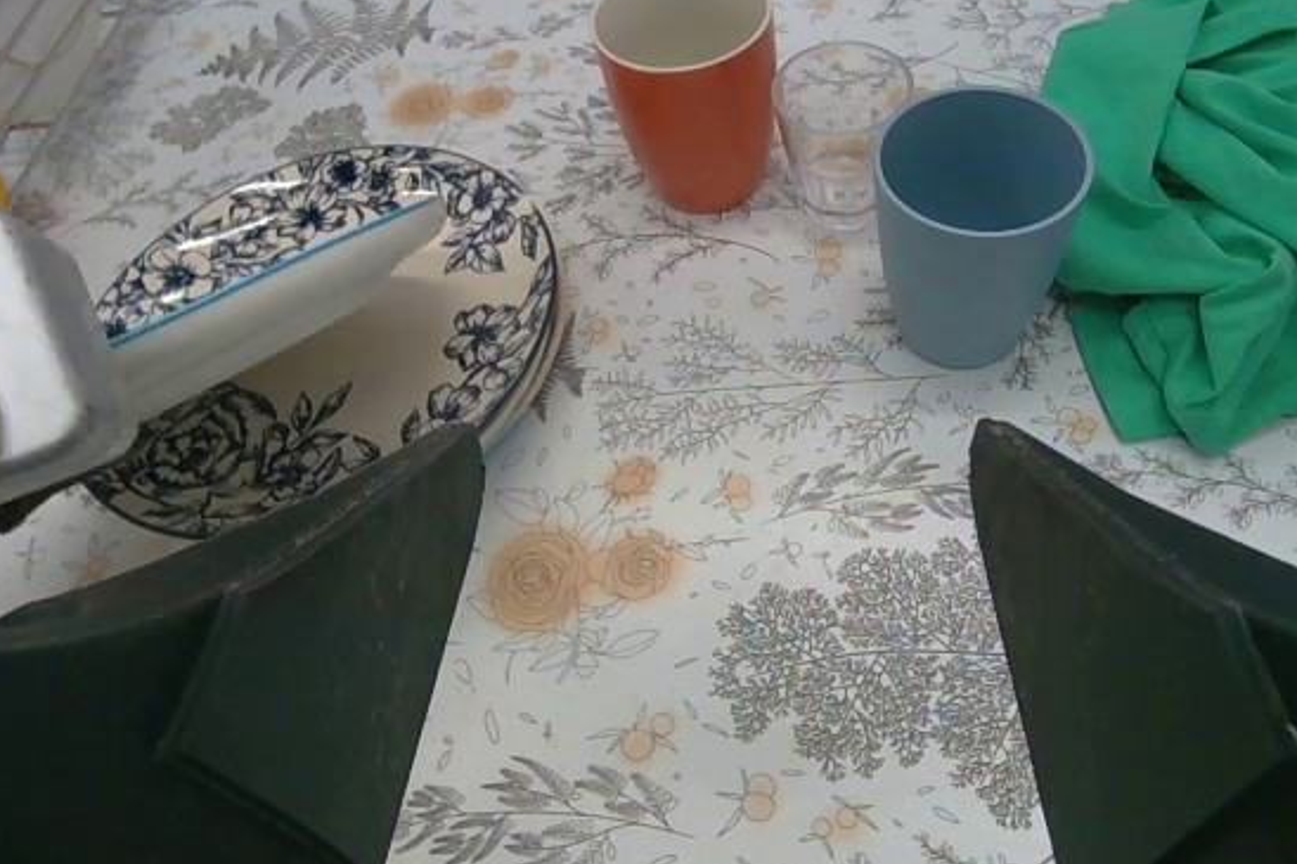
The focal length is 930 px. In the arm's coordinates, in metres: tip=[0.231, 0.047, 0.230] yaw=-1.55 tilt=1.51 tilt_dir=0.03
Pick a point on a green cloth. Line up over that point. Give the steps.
Green cloth: at (1276, 261)
Spot straight below the gripper: (802, 752)
Gap right in the picture ≈ 0.179 m
Gap up in the picture ≈ 0.140 m
Picture right, in the arm's axes = (cos(yaw), sin(yaw)) = (cos(-1.55), sin(-1.55)) = (0.021, -1.000)
Picture up, in the arm's axes = (-sin(yaw), cos(yaw)) = (1.000, 0.021)
Move = gap right × picture right + gap up × picture up = 0.179 × (0.021, -1.000) + 0.140 × (1.000, 0.021) = (0.144, -0.176) m
Goal = tip + move = (0.231, 0.047) + (0.144, -0.176) = (0.375, -0.129) m
Distance to move = √(0.144² + (-0.176)²) = 0.227 m
Already lined up (within 0.02 m)? 0.227 ≥ 0.02, so no
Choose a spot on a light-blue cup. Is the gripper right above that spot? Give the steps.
Light-blue cup: at (981, 171)
Spot straight below the gripper: (802, 752)
Gap right in the picture ≈ 0.085 m
Gap up in the picture ≈ 0.204 m
Picture right, in the arm's axes = (cos(yaw), sin(yaw)) = (cos(-1.55), sin(-1.55)) = (0.021, -1.000)
Picture up, in the arm's axes = (-sin(yaw), cos(yaw)) = (1.000, 0.021)
Move = gap right × picture right + gap up × picture up = 0.085 × (0.021, -1.000) + 0.204 × (1.000, 0.021) = (0.206, -0.081) m
Goal = tip + move = (0.231, 0.047) + (0.206, -0.081) = (0.437, -0.034) m
Distance to move = √(0.206² + (-0.081)²) = 0.221 m
Lined up (within 0.02 m)? 0.221 ≥ 0.02, so no
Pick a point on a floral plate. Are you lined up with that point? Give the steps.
Floral plate: at (439, 351)
Spot straight below the gripper: (802, 752)
Gap right in the picture ≈ -0.151 m
Gap up in the picture ≈ 0.159 m
Picture right, in the arm's axes = (cos(yaw), sin(yaw)) = (cos(-1.55), sin(-1.55)) = (0.021, -1.000)
Picture up, in the arm's axes = (-sin(yaw), cos(yaw)) = (1.000, 0.021)
Move = gap right × picture right + gap up × picture up = -0.151 × (0.021, -1.000) + 0.159 × (1.000, 0.021) = (0.156, 0.154) m
Goal = tip + move = (0.231, 0.047) + (0.156, 0.154) = (0.387, 0.201) m
Distance to move = √(0.156² + 0.154²) = 0.219 m
Lined up (within 0.02 m)? 0.219 ≥ 0.02, so no
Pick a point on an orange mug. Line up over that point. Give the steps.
Orange mug: at (680, 24)
Spot straight below the gripper: (802, 752)
Gap right in the picture ≈ -0.042 m
Gap up in the picture ≈ 0.309 m
Picture right, in the arm's axes = (cos(yaw), sin(yaw)) = (cos(-1.55), sin(-1.55)) = (0.021, -1.000)
Picture up, in the arm's axes = (-sin(yaw), cos(yaw)) = (1.000, 0.021)
Move = gap right × picture right + gap up × picture up = -0.042 × (0.021, -1.000) + 0.309 × (1.000, 0.021) = (0.308, 0.048) m
Goal = tip + move = (0.231, 0.047) + (0.308, 0.048) = (0.539, 0.095) m
Distance to move = √(0.308² + 0.048²) = 0.312 m
Already lined up (within 0.02 m)? 0.312 ≥ 0.02, so no
